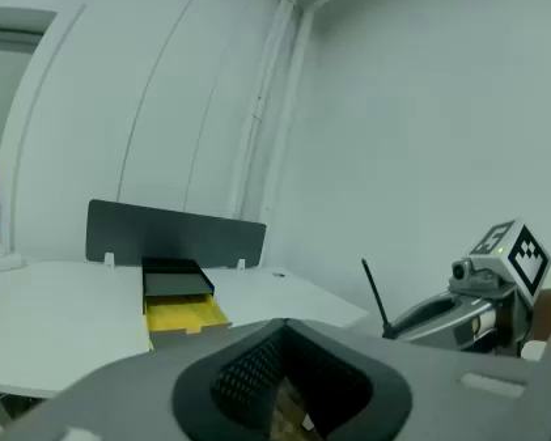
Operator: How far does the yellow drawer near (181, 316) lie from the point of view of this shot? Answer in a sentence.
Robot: From the viewpoint of this photo, the yellow drawer near (181, 316) is 48.7 cm away.
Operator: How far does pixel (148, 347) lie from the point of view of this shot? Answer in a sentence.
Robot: From the viewpoint of this photo, pixel (148, 347) is 33.9 cm away.
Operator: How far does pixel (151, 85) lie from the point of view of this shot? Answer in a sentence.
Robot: From the viewpoint of this photo, pixel (151, 85) is 71.1 cm away.
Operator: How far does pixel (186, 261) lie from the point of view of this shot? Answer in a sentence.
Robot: From the viewpoint of this photo, pixel (186, 261) is 71.8 cm away.
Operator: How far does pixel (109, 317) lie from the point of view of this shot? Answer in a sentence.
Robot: From the viewpoint of this photo, pixel (109, 317) is 38.1 cm away.
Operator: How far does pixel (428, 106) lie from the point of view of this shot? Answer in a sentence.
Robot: From the viewpoint of this photo, pixel (428, 106) is 68.5 cm away.
